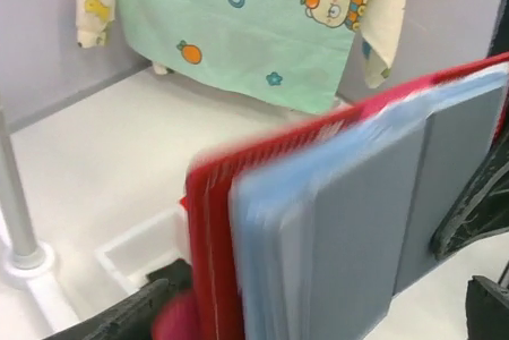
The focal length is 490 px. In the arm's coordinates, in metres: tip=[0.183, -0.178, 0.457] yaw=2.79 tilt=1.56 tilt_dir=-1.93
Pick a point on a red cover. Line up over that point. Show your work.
Red cover: at (215, 308)
Where the gripper would land: (321, 287)
Error right in the picture ≈ -0.031 m
Error up in the picture ≈ -0.015 m
Picture right, in the arm's axes = (cos(yaw), sin(yaw)) = (cos(2.79), sin(2.79)) = (-0.939, 0.344)
Picture up, in the arm's axes = (-sin(yaw), cos(yaw)) = (-0.344, -0.939)
Move = error right * picture right + error up * picture up = -0.031 * (-0.939, 0.344) + (-0.015) * (-0.344, -0.939) = (0.034, 0.003) m
New position = tip + move = (0.183, -0.178) + (0.034, 0.003) = (0.217, -0.175) m
Distance to move = sqrt(0.034^2 + 0.003^2) = 0.034 m
Lined up already (within 0.02 m)? 0.034 >= 0.02, so no
